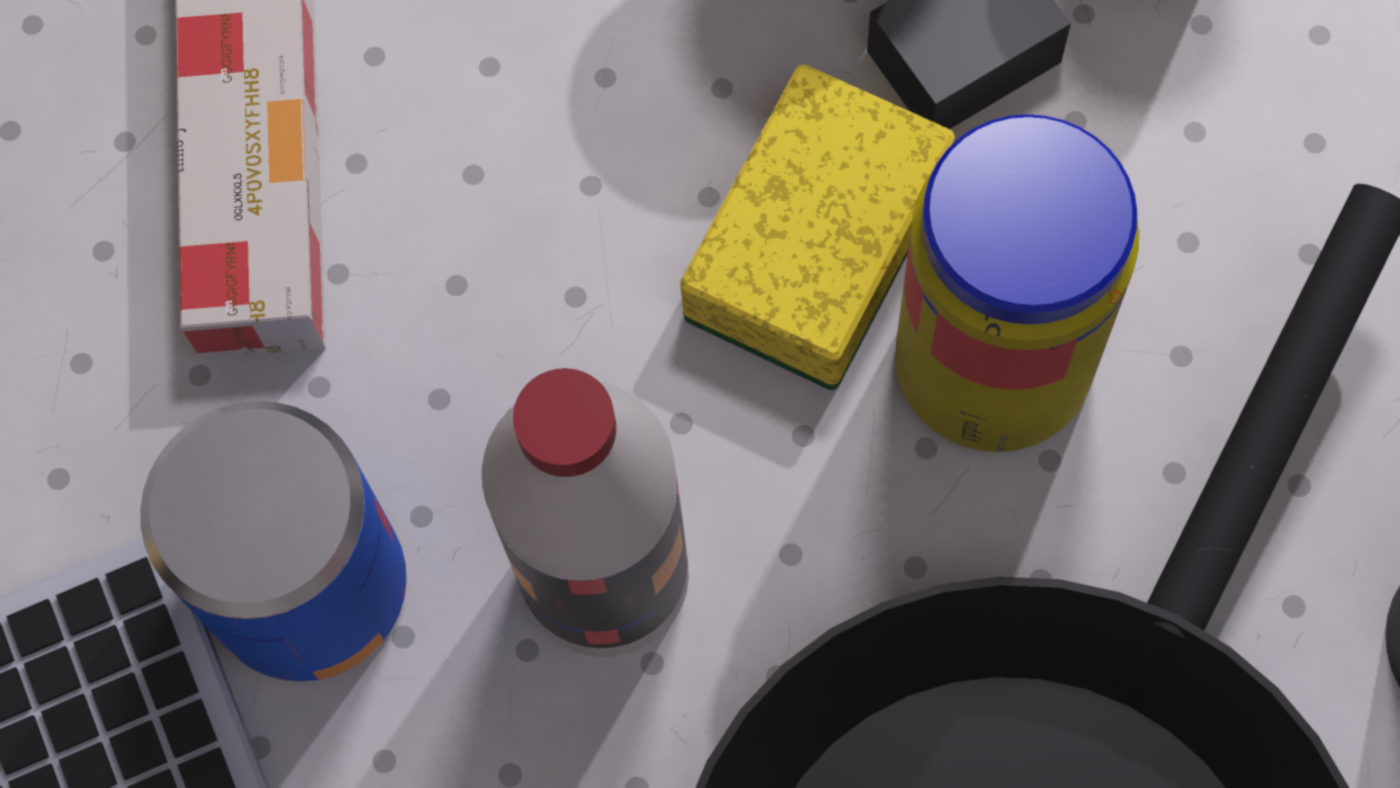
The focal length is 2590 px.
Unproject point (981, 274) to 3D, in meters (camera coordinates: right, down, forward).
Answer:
(0.089, -0.038, 0.821)

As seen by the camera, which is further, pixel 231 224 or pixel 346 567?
pixel 231 224

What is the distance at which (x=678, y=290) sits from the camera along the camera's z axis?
0.983 meters

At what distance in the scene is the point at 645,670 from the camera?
3.079 ft

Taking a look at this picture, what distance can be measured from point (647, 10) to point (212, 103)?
0.571 feet

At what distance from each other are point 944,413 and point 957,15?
157 mm

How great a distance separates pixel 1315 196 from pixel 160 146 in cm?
44.5

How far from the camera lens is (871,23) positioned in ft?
3.232

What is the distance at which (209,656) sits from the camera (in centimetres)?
93.1

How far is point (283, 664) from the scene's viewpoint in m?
0.908

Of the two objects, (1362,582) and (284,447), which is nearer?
(284,447)

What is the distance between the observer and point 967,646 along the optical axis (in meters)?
0.918

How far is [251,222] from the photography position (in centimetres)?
95.8

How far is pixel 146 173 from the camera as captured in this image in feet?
3.296

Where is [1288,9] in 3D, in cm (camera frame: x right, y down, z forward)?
(23.0, -15.0, 101.2)

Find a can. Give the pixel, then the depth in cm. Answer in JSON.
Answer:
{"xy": [274, 540], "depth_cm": 84.3}

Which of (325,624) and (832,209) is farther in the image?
(832,209)

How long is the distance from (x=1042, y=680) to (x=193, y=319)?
0.335 m

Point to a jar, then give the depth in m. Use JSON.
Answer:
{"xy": [1014, 280], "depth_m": 0.820}
